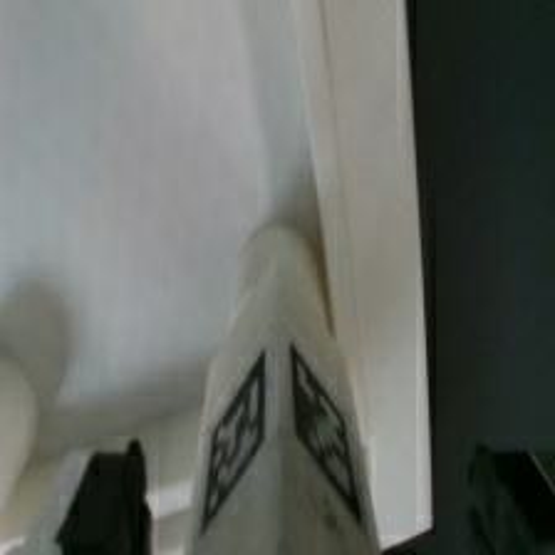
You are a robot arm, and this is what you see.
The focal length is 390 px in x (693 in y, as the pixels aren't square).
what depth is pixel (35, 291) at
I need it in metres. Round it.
0.14 metres
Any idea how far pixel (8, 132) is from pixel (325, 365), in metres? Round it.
0.11 metres
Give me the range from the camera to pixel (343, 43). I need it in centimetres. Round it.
10 centimetres
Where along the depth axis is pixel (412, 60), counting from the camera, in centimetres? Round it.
12 centimetres
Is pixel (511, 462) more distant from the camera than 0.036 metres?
yes
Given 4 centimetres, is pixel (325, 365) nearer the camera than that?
no
